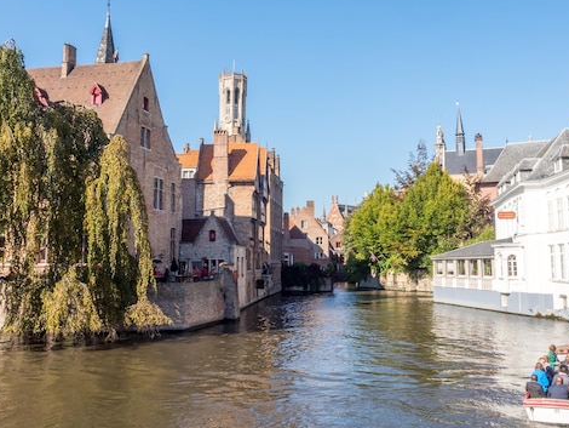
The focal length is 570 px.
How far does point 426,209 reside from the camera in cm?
5450

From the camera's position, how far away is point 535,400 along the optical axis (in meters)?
12.4

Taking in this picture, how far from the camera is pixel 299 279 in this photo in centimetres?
6141

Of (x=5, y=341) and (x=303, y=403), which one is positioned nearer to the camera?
(x=303, y=403)

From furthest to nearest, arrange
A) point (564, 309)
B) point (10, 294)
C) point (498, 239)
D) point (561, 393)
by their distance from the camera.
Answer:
point (498, 239) → point (564, 309) → point (10, 294) → point (561, 393)

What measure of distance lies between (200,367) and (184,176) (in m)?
28.9

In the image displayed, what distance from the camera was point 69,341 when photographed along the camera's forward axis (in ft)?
75.8

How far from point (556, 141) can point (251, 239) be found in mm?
22286

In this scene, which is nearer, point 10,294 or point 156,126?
point 10,294

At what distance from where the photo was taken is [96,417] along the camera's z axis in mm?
12961

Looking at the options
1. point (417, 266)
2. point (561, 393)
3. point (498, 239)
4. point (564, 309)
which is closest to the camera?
point (561, 393)

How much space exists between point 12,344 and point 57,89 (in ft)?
54.6

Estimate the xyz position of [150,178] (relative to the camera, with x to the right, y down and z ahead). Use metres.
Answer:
(-7.65, -2.01, 32.67)

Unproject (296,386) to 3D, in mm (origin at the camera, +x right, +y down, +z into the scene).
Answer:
(325, 4844, 16139)

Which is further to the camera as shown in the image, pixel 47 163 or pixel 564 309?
pixel 564 309

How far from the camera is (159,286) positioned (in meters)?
26.3

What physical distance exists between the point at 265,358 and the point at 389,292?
128 ft

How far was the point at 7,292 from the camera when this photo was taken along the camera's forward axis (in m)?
19.9

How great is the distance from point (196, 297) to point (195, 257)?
9138 mm

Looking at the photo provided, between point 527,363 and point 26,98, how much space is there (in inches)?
762

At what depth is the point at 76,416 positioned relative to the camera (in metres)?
13.0

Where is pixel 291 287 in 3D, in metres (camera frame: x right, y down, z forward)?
(0.73, 8.08, 62.55)

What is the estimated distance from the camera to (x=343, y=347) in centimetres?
2279
